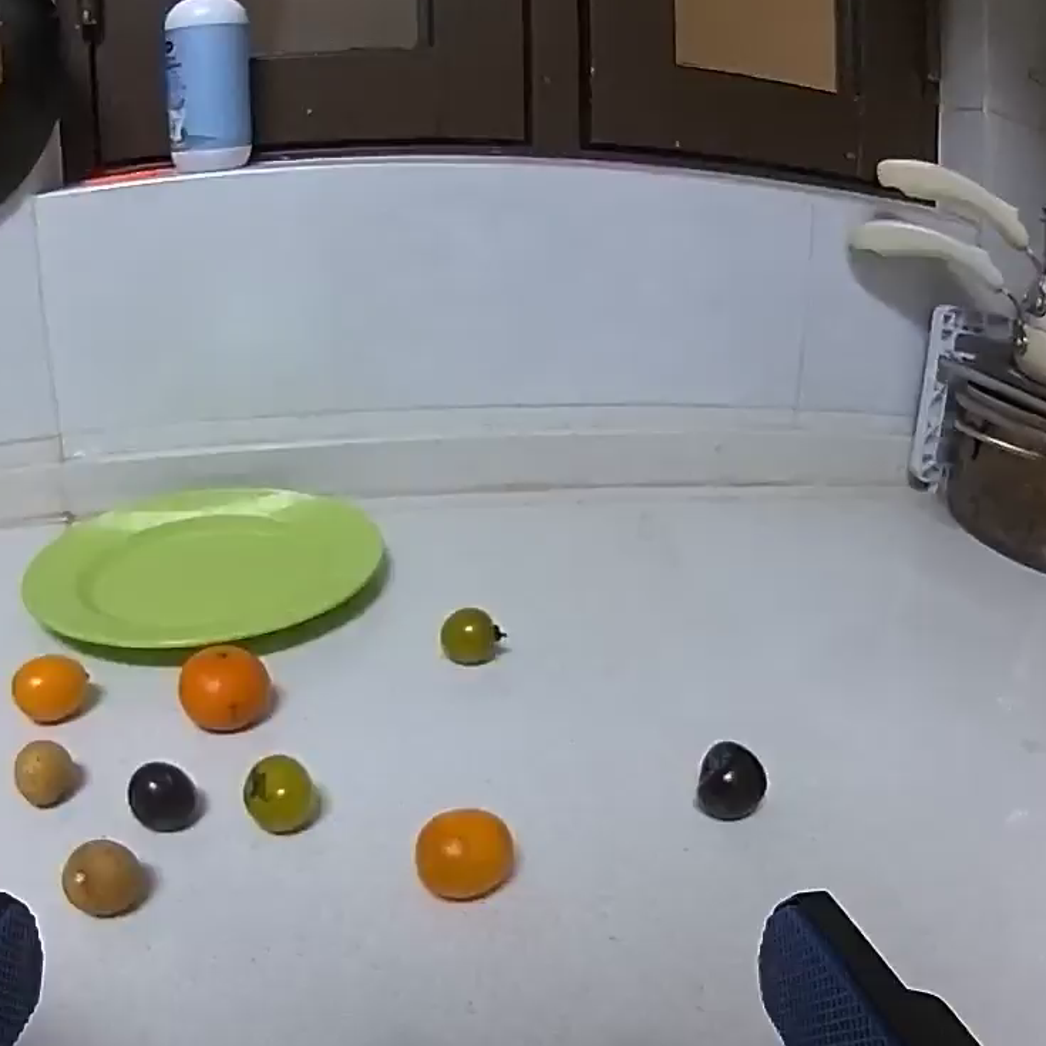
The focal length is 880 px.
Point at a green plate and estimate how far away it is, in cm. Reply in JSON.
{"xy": [170, 572], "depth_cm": 52.9}
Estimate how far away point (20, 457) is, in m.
0.620
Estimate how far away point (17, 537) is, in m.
0.606
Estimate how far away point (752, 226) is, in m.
0.581
